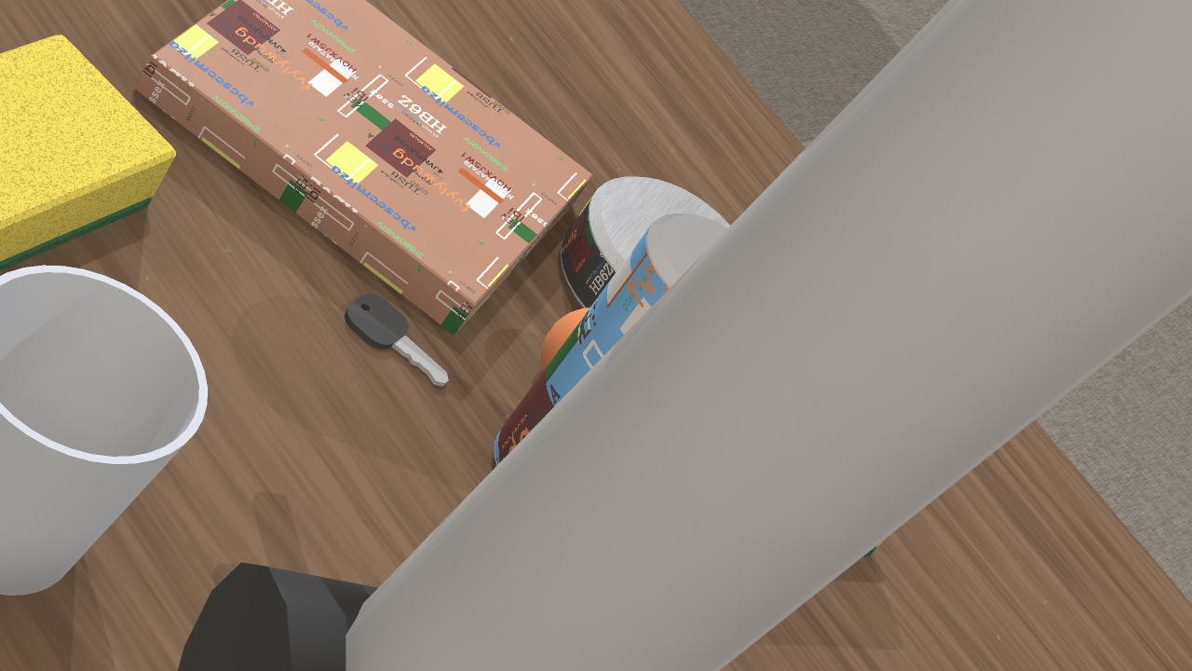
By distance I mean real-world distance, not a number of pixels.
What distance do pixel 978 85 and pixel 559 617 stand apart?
0.627ft

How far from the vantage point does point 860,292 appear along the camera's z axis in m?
0.50

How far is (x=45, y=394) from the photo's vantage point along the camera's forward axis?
0.84 m

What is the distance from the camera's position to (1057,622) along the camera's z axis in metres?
1.10

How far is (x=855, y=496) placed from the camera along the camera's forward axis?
537mm

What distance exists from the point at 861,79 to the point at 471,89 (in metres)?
1.72

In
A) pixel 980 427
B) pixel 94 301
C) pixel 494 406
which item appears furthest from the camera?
pixel 494 406

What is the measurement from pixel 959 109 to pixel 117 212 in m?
0.56

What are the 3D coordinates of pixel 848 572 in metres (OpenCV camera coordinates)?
(0.108, 0.102, 1.051)

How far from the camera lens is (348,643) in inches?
26.69

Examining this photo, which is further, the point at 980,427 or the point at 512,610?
the point at 512,610

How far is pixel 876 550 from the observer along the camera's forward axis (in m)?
1.07

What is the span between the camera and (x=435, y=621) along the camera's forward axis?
2.076 feet

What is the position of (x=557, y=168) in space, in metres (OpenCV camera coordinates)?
(-0.017, -0.075, 1.104)

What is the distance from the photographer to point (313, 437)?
37.23 inches

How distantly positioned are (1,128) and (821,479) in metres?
0.49

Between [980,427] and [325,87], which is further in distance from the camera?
[325,87]
